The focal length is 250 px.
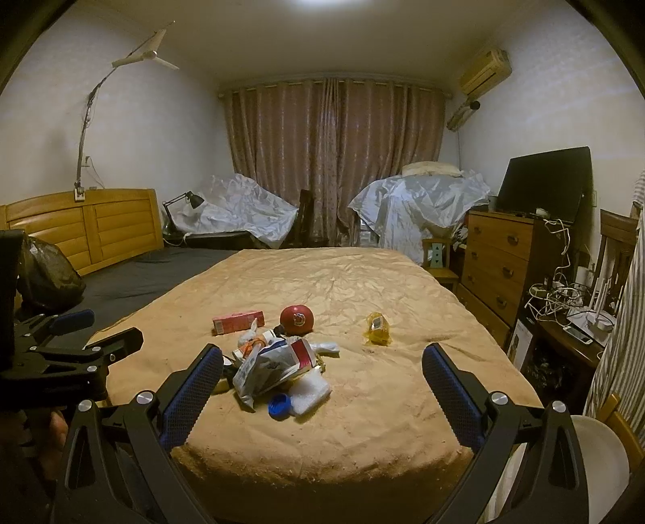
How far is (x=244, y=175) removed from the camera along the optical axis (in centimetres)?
266.9

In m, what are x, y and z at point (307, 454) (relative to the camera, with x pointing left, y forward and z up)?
(0.019, 0.248, -0.222)

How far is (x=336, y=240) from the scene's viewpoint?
277.0 centimetres

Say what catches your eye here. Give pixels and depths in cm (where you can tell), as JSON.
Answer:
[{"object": "ceiling lamp", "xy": [331, 1]}, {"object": "bed", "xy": [363, 290], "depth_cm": 85.8}]

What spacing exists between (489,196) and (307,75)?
241.8cm

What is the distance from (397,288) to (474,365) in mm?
490

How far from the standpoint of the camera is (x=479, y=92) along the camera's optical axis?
158.2 centimetres

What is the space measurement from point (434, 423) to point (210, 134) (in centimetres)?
319.1

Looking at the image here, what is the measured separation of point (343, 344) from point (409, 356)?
0.144 meters

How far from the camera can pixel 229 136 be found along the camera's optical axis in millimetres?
2506

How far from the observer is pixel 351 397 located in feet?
1.147

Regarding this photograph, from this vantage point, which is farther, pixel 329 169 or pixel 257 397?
pixel 329 169

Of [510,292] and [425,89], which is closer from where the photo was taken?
[510,292]

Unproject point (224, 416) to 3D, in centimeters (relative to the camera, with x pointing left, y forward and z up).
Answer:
(14.4, 29.9, -20.7)

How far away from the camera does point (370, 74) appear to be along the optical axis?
220.5cm

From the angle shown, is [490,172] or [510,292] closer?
[510,292]

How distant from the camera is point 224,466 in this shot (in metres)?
0.228

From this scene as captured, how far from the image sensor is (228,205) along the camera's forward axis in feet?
7.374
